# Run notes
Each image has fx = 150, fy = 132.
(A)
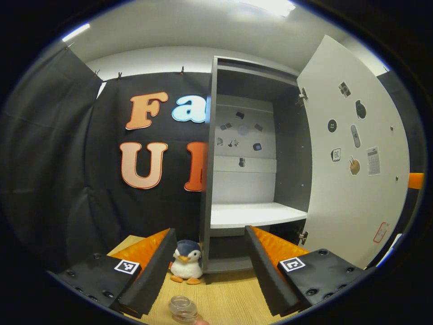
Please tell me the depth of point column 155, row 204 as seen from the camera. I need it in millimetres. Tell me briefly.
Roughly 764mm from the viewpoint.

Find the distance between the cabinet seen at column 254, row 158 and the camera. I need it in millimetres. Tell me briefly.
Around 649mm.

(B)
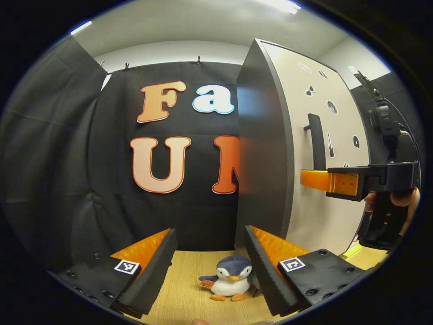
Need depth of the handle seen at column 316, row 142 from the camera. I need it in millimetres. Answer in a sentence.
Its depth is about 225mm.

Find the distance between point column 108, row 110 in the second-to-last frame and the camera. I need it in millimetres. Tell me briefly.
717mm.

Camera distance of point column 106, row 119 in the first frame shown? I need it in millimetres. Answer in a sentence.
Point column 106, row 119 in the first frame shown sits about 715mm away.

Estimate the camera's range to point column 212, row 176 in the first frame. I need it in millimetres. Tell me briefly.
About 357mm from the camera.

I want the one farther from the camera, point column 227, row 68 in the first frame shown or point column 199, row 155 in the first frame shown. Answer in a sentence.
Point column 199, row 155 in the first frame shown is the more distant one.

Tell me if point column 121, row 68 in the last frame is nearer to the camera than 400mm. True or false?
False.

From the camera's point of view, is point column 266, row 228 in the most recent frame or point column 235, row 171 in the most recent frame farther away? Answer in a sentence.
That would be point column 235, row 171 in the most recent frame.

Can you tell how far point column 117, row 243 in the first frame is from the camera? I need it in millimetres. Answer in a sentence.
I'd estimate 657mm.

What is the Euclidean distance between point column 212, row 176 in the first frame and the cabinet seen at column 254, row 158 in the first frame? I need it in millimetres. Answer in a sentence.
I'd say 350mm.

